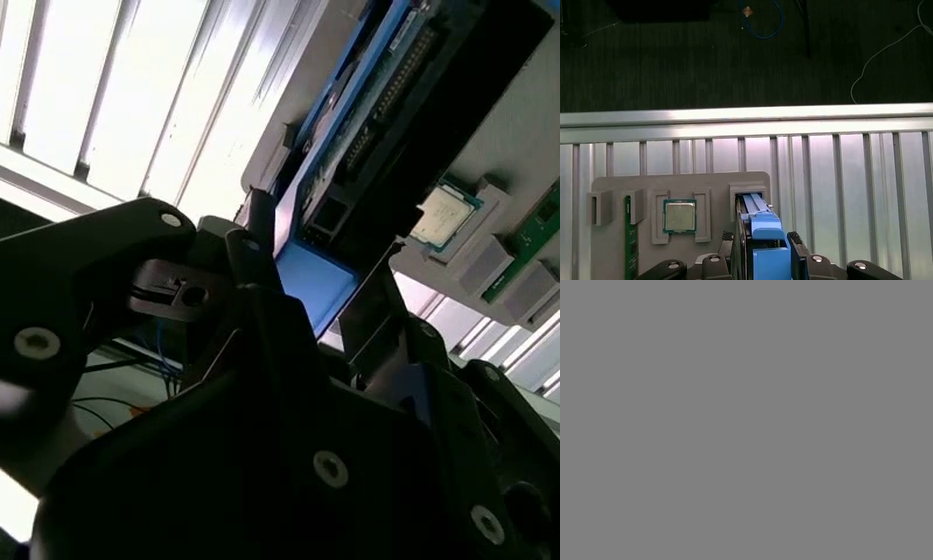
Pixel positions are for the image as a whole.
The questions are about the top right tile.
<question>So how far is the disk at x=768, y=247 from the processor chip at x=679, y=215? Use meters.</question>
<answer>Close to 0.155 meters.</answer>
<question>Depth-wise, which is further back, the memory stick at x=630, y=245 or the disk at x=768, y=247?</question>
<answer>The farther one is the memory stick.</answer>
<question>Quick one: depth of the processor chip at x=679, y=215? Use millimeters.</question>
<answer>That's 254 millimeters.</answer>
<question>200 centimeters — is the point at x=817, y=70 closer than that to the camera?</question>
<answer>Yes.</answer>
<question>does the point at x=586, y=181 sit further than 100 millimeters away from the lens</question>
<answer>Yes.</answer>
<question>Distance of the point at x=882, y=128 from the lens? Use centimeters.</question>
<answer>Around 29.4 centimeters.</answer>
